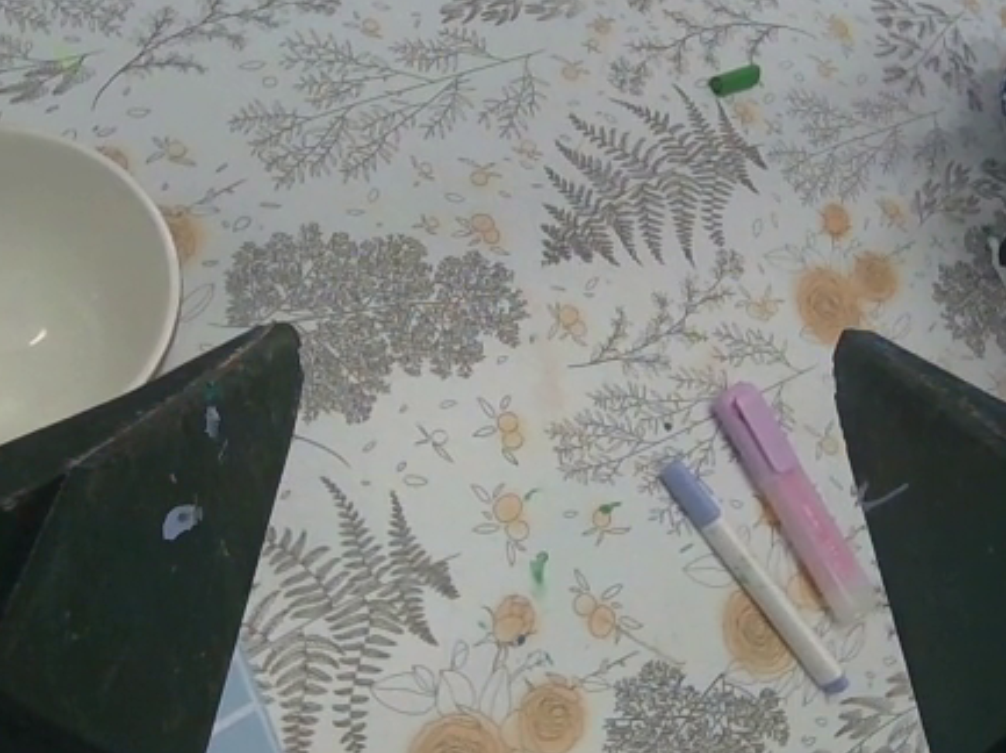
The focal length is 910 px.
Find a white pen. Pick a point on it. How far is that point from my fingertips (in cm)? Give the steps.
Where the fingertips would meet: pixel (565, 351), depth ≈ 14.9 cm
White pen: pixel (698, 505), depth ≈ 40.9 cm
Forward = object depth − fingertip depth = 40.9 − 14.9 = 26.0 cm
Right of the fingertips ≈ 5.7 cm
Down from the fingertips ≈ 10.1 cm
Distance = √(forward² + right² + down²) = √(26.0² + 5.7² + 10.1²) = 28.5 cm
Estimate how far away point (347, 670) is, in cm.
33.7
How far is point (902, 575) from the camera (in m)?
0.12
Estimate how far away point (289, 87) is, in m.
0.43
